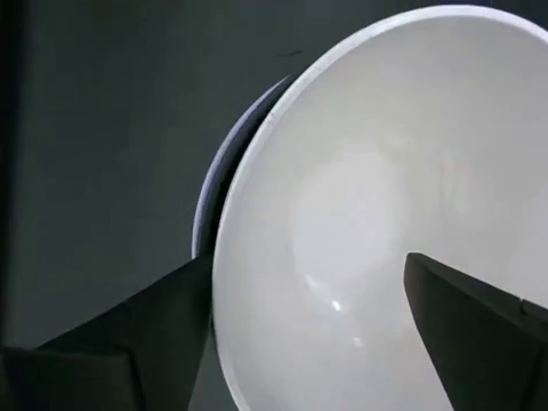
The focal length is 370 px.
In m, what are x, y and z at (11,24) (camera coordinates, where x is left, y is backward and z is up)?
(0.161, -0.227, 0.111)

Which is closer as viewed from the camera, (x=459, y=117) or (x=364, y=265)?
(x=459, y=117)

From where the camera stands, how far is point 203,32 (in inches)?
8.69

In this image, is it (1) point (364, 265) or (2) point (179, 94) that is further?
(2) point (179, 94)

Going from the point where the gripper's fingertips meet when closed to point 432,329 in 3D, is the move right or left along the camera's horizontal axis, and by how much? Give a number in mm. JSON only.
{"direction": "right", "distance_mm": 28}

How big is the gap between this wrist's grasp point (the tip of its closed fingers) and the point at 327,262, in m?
0.056

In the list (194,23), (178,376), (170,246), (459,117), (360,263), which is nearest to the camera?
(178,376)

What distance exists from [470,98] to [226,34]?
14.4cm

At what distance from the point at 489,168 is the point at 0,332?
0.322m

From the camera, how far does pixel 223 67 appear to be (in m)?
0.223

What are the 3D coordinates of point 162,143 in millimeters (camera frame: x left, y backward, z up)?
(70, -233, 39)

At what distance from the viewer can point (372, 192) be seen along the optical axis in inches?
6.50

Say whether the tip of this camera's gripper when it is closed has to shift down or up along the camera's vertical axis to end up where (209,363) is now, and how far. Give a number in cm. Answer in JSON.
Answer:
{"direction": "down", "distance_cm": 8.9}

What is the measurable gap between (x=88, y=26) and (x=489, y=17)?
0.715 ft

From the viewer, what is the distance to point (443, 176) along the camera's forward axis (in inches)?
6.38

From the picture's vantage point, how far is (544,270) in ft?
0.485

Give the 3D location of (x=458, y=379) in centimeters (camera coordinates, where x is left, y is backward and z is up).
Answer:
(-4.1, -8.0, -3.8)

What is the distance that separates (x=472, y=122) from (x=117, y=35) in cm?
20.3

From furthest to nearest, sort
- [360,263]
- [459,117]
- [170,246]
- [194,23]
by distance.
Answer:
[170,246]
[194,23]
[360,263]
[459,117]

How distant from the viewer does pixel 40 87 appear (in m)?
0.232

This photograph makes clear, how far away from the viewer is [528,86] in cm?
13.0

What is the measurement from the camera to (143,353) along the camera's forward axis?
6.2 cm

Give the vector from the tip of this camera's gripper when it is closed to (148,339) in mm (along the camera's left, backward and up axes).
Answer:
(33, 45, -3)

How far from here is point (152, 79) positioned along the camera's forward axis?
0.745ft

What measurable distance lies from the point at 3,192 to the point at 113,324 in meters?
0.237

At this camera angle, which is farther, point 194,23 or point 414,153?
point 194,23
